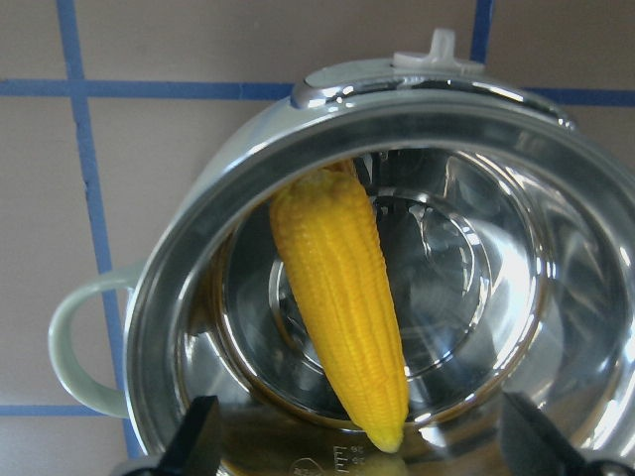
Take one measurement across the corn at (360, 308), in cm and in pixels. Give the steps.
True size ≈ 4.6 cm
Edges: (307, 328), (391, 298)
Size in the image = √((391 - 307)² + (328 - 298)²) = 89 px
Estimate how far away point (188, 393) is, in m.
0.205
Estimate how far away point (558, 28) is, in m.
0.268
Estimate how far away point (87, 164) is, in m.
0.288
